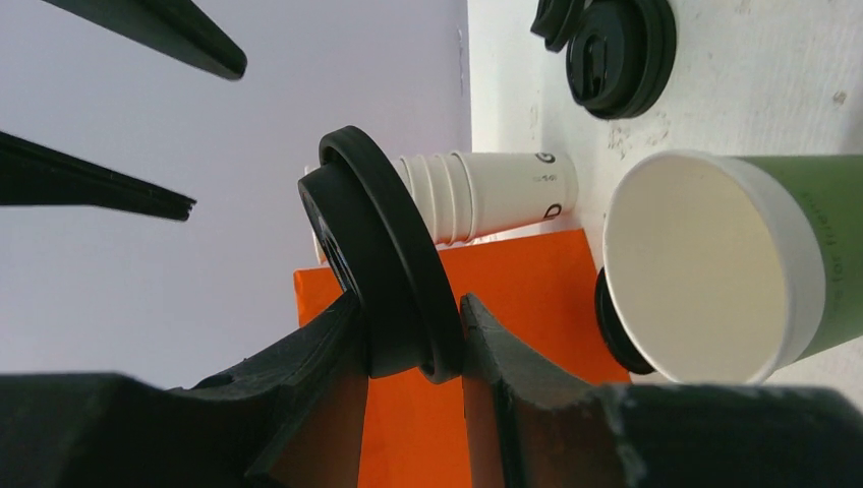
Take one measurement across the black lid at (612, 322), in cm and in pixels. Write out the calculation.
True size ≈ 7.5 cm
Endpoints: (595, 288), (638, 374)
Size in the image = √((638 - 595)² + (374 - 288)²) = 96 px
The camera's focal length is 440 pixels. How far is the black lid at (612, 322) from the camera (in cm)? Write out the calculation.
Distance = focal length × true size / size in the image = 440 × 7.5 / 96 = 34.4 cm
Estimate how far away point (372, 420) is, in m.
0.339
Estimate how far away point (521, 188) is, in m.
0.397
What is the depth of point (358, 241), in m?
0.115
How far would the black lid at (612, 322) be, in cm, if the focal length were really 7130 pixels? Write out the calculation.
Distance = focal length × true size / size in the image = 7130 × 7.5 / 96 = 557.0 cm
